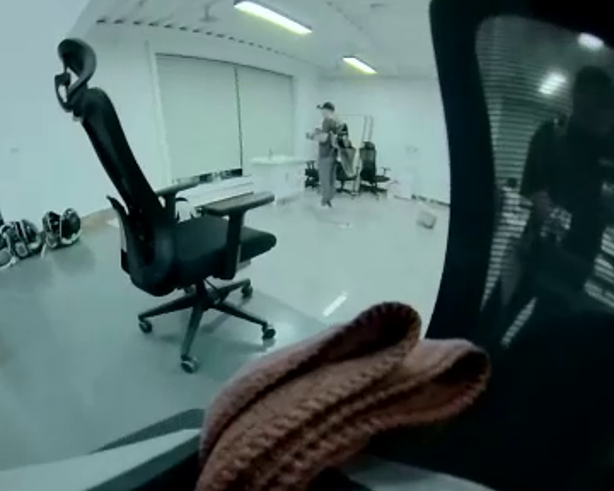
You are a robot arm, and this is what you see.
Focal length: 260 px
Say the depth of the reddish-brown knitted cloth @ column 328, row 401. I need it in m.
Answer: 0.06m
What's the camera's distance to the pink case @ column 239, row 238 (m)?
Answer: I can't find the pink case in this picture.
